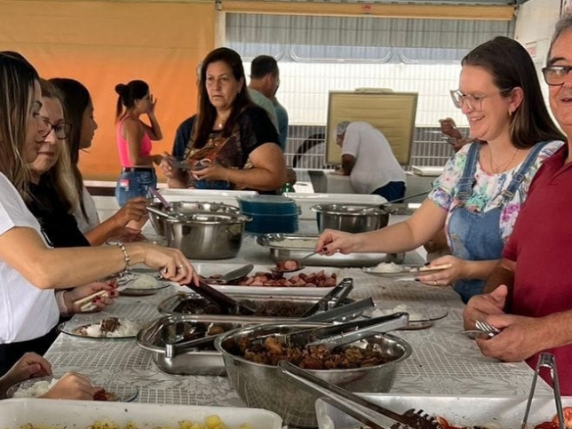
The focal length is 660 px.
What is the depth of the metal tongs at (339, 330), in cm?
144.2
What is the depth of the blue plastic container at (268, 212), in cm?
312.5
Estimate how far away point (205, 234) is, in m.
2.609
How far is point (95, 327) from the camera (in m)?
1.794
